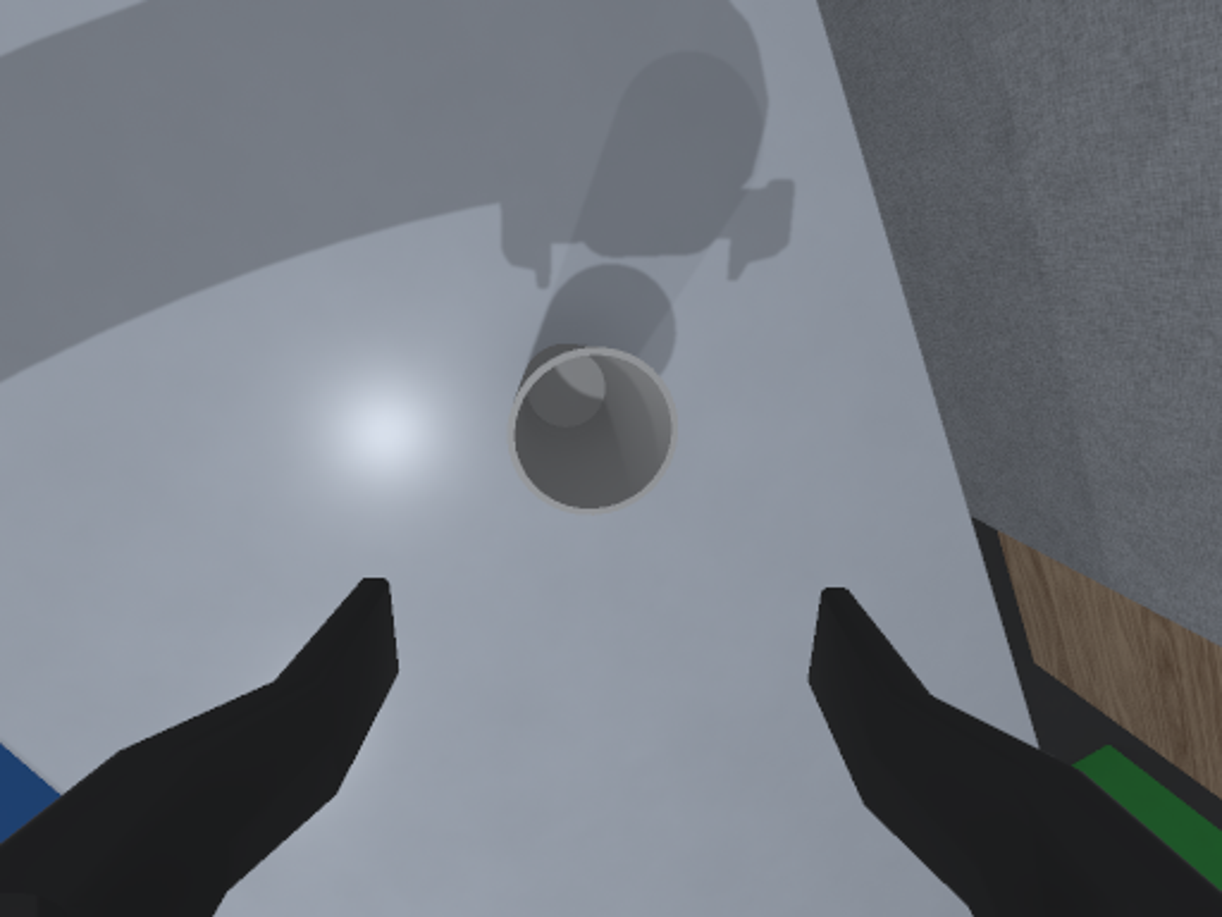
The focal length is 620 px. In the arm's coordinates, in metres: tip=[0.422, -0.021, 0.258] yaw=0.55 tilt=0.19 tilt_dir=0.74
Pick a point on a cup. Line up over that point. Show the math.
Cup: at (590, 428)
Where the gripper would land: (531, 397)
Gap right in the picture ≈ 0.033 m
Gap up in the picture ≈ -0.015 m
Picture right, in the arm's axes = (cos(yaw), sin(yaw)) = (cos(0.55), sin(0.55)) = (0.853, 0.523)
Picture up, in the arm's axes = (-sin(yaw), cos(yaw)) = (-0.523, 0.853)
Move = gap right × picture right + gap up × picture up = 0.033 × (0.853, 0.523) + (-0.015) × (-0.523, 0.853) = (0.036, 0.004) m
New position = tip + move = (0.422, -0.021) + (0.036, 0.004) = (0.458, -0.017) m
Length of the move = √(0.036² + 0.004²) = 0.036 m
Lined up already (within 0.02 m)? 0.036 ≥ 0.02, so no
